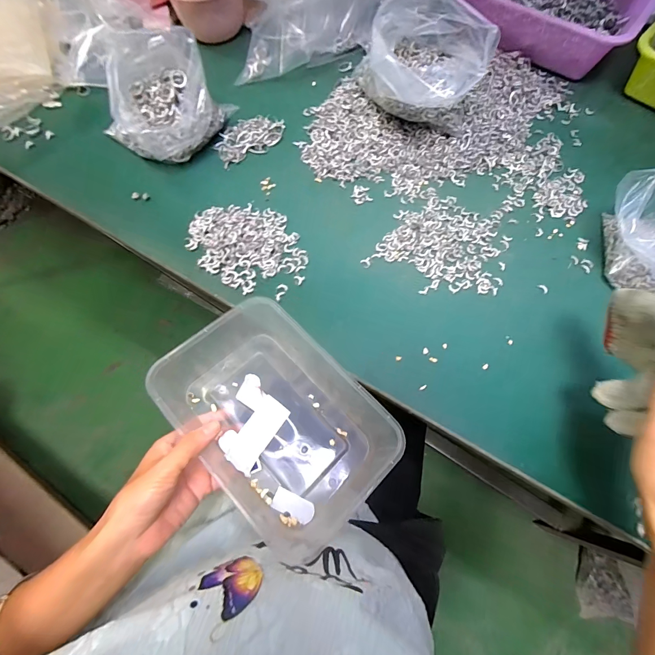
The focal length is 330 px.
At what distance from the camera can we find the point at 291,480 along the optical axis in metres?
0.327

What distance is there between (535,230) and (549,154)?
0.146 m

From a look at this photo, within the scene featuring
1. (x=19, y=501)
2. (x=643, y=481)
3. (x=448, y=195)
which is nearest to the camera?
(x=643, y=481)

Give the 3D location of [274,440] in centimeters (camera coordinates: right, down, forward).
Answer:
(-5.5, 11.6, 34.2)

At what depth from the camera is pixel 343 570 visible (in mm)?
269

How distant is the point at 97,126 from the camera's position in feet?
1.749

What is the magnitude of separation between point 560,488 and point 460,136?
47.6 centimetres

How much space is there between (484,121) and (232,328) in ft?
1.603

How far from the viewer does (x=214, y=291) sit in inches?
17.25

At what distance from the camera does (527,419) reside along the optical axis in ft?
1.212

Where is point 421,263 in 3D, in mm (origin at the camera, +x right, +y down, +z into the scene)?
(124, -84, 443)

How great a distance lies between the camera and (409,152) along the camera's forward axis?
50.5 cm

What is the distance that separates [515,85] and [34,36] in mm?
796

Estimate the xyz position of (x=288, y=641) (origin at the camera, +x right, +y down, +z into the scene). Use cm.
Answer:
(-2.1, 16.6, 17.7)

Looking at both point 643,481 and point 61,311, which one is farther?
point 61,311

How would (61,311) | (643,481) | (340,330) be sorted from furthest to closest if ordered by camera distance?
1. (61,311)
2. (340,330)
3. (643,481)

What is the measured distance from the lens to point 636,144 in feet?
1.699

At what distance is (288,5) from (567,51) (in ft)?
1.511

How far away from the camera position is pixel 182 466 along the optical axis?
271 millimetres

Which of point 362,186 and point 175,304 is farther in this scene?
point 175,304

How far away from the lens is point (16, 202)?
1.260 meters

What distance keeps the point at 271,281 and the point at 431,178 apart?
0.927 feet

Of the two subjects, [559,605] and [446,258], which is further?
[559,605]
